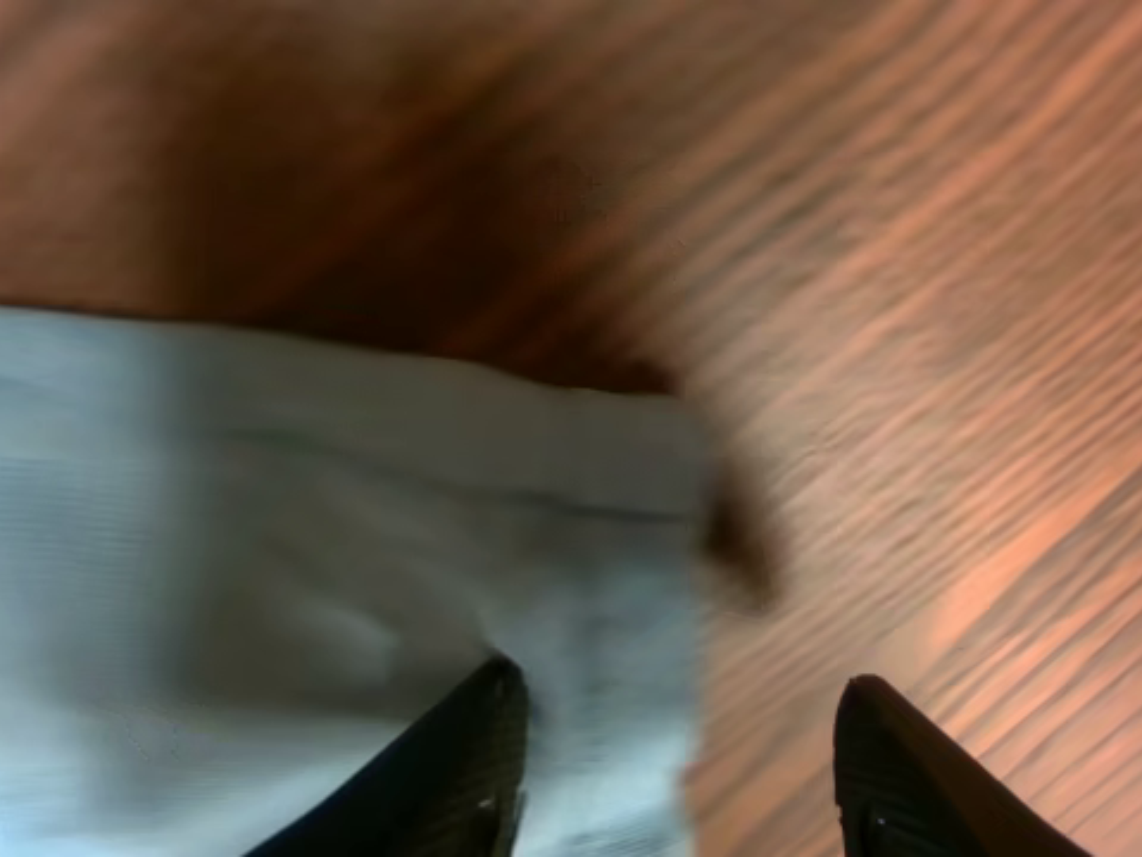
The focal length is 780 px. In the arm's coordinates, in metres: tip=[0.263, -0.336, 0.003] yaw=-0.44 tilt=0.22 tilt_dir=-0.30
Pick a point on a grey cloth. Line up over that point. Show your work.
Grey cloth: at (253, 520)
Spot straight below the gripper: (663, 645)
Error right in the picture ~ -0.045 m
Error up in the picture ~ 0.026 m
Picture right, in the arm's axes = (cos(yaw), sin(yaw)) = (cos(-0.44), sin(-0.44)) = (0.905, -0.426)
Picture up, in the arm's axes = (-sin(yaw), cos(yaw)) = (0.426, 0.905)
Move = error right * picture right + error up * picture up = -0.045 * (0.905, -0.426) + 0.026 * (0.426, 0.905) = (-0.030, 0.043) m
New position = tip + move = (0.263, -0.336) + (-0.030, 0.043) = (0.233, -0.293) m
Length of the move = sqrt((-0.030)**2 + 0.043**2) = 0.052 m
Lined up to begin with (within 0.02 m)? 0.052 >= 0.02, so no
